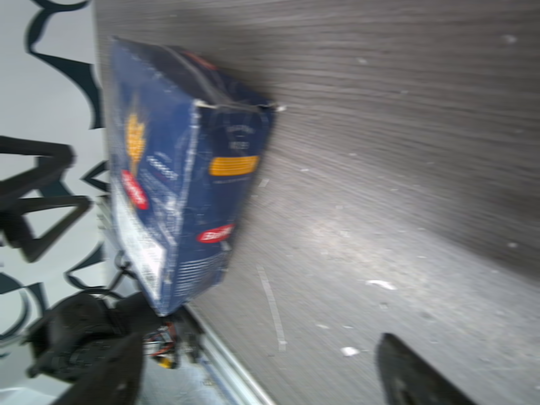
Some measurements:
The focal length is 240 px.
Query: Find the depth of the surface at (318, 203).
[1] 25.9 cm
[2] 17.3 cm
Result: 2
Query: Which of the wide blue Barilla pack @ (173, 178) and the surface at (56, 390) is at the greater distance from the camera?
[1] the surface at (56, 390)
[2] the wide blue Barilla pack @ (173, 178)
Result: 1
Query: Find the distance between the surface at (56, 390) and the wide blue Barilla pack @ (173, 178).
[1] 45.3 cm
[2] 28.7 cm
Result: 2
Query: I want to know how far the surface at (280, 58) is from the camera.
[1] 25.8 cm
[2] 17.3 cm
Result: 2
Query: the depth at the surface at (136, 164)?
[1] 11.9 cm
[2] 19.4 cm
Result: 2
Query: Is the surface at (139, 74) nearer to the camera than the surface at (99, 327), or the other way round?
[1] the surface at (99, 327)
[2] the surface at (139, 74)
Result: 2
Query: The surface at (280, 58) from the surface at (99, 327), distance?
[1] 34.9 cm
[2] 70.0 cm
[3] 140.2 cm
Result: 1
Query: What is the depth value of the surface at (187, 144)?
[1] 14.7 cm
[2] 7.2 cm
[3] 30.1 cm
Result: 1
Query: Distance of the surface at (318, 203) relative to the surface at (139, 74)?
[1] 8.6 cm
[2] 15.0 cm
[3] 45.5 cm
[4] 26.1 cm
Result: 2
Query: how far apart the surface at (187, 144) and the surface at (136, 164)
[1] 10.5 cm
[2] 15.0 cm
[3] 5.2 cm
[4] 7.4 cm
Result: 4
